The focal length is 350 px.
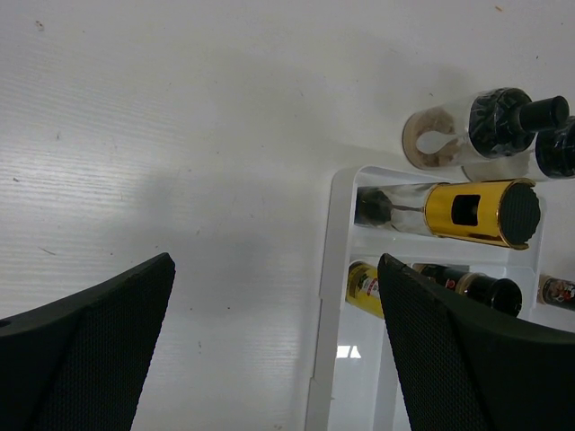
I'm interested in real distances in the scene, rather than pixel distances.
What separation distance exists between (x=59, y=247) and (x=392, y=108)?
33.8 cm

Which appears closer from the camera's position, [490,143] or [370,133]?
[490,143]

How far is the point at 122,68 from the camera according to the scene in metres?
0.280

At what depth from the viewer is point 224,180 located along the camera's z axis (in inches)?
12.41

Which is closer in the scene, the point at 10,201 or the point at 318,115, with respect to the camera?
the point at 10,201

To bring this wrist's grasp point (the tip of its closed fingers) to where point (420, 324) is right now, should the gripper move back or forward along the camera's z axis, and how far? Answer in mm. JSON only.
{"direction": "back", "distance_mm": 51}

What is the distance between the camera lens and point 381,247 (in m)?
0.379

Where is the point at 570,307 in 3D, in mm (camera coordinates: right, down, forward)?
(360, 113, 445)

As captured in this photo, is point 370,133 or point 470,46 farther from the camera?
point 470,46

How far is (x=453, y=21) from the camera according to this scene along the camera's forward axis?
400 millimetres

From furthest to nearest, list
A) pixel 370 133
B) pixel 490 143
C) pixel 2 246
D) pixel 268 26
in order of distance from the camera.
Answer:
1. pixel 370 133
2. pixel 268 26
3. pixel 490 143
4. pixel 2 246

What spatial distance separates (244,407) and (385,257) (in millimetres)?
270

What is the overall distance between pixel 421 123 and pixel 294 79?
13.9 cm

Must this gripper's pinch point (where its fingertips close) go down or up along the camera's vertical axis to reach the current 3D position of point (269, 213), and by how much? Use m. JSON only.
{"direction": "up", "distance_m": 0.022}

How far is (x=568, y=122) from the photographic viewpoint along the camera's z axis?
319 mm

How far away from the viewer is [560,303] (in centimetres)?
45.5

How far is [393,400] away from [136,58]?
420 millimetres

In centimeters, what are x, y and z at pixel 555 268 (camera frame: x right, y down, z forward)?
(37.6, 7.0, 49.0)

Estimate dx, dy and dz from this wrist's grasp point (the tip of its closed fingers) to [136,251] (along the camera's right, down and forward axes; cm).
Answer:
(-12.0, 1.1, 14.3)

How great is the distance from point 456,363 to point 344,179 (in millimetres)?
266

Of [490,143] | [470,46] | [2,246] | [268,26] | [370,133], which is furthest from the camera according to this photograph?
[470,46]

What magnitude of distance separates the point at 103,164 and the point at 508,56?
47.7 cm

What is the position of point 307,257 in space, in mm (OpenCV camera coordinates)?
(20, 38, 350)

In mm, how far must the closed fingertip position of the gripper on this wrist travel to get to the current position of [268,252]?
186

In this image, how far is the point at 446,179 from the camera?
0.393 meters

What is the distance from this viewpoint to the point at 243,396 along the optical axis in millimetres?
334

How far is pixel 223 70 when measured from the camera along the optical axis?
30.9 cm
